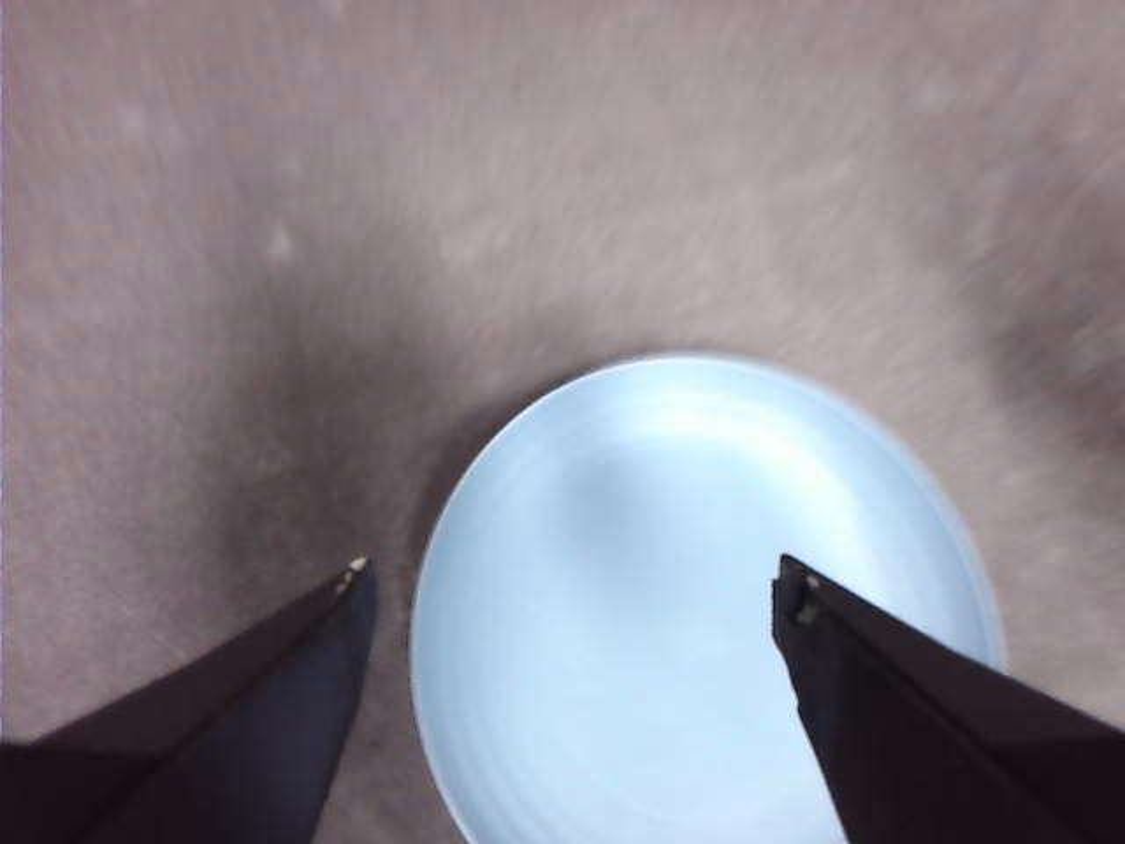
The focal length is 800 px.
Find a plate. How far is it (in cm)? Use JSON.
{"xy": [603, 695], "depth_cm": 27.7}
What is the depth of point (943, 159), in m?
0.383
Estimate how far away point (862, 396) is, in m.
0.334
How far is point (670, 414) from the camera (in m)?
0.307
